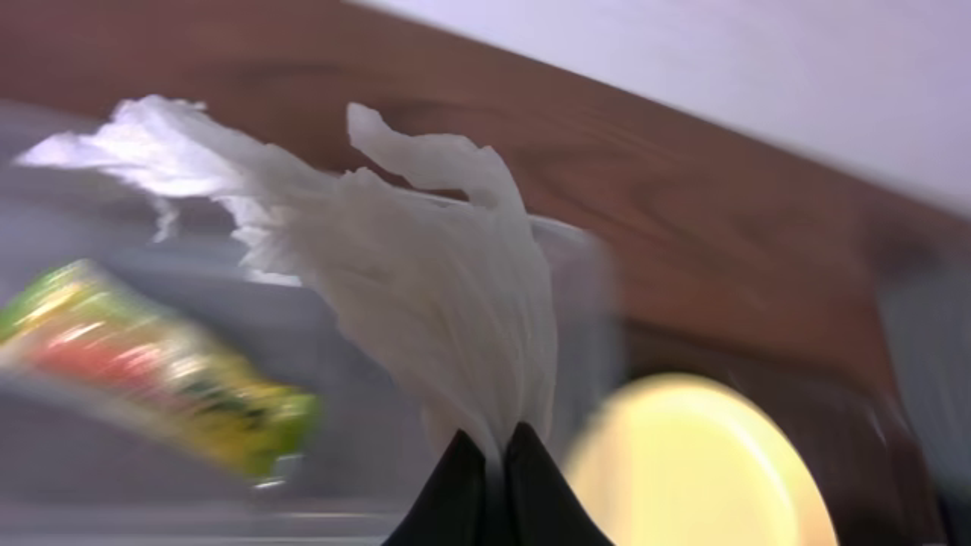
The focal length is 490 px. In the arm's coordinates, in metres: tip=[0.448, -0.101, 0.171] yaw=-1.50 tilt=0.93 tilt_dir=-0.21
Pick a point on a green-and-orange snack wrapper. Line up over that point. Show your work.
Green-and-orange snack wrapper: pixel (152, 372)
Where the gripper would land: (364, 474)
Gap right in the picture ~ -0.097 m
Gap up in the picture ~ 0.039 m
Picture right, in the arm's axes = (cos(yaw), sin(yaw)) = (cos(-1.50), sin(-1.50)) = (0.071, -0.997)
Picture up, in the arm's axes = (-sin(yaw), cos(yaw)) = (0.997, 0.071)
Move = gap right * picture right + gap up * picture up = -0.097 * (0.071, -0.997) + 0.039 * (0.997, 0.071) = (0.032, 0.099) m
Target = tip + move = (0.448, -0.101) + (0.032, 0.099) = (0.480, -0.002) m
Length of the move = sqrt(0.032**2 + 0.099**2) = 0.104 m
Lined up before moving (within 0.02 m)? 0.104 >= 0.02, so no
